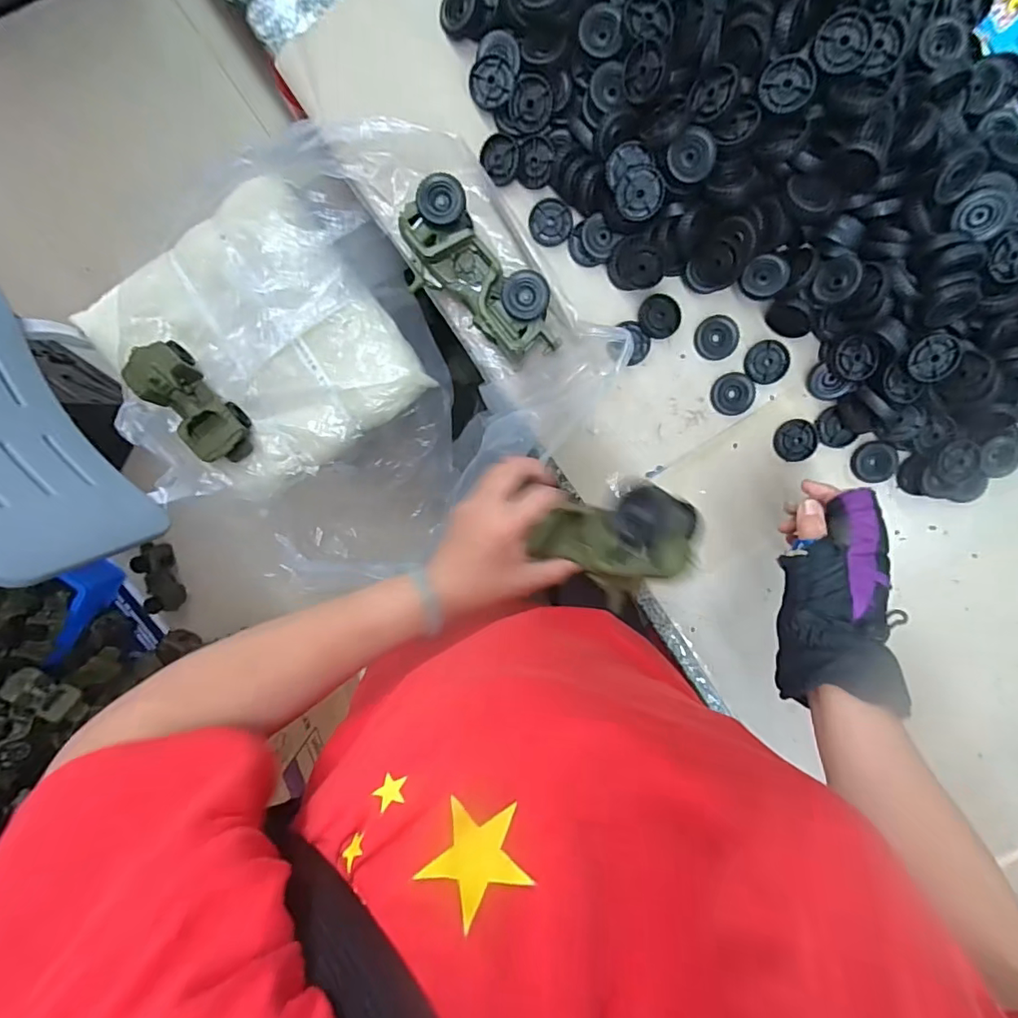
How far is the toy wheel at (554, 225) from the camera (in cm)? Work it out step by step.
Edges: (551, 197), (551, 247)
Actual size ≈ 5.1 cm
Apparent size = 247 - 197 = 50 px
Focal length ≈ 510 px
Distance from the camera = focal length * actual size / apparent size = 510 * 5.1 / 50 = 52.0 cm
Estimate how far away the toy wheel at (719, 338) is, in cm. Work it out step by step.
Edges: (716, 314), (716, 361)
Actual size ≈ 4.8 cm
Apparent size = 361 - 314 = 47 px
Distance from the camera = focal length * actual size / apparent size = 510 * 4.8 / 47 = 52.1 cm
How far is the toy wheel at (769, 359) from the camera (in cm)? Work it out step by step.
Edges: (743, 363), (790, 363)
Actual size ≈ 5.0 cm
Apparent size = 790 - 743 = 47 px
Distance from the camera = focal length * actual size / apparent size = 510 * 5.0 / 47 = 54.3 cm
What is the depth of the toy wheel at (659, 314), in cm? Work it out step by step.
Edges: (659, 293), (659, 340)
Actual size ≈ 4.8 cm
Apparent size = 340 - 293 = 47 px
Distance from the camera = focal length * actual size / apparent size = 510 * 4.8 / 47 = 52.1 cm
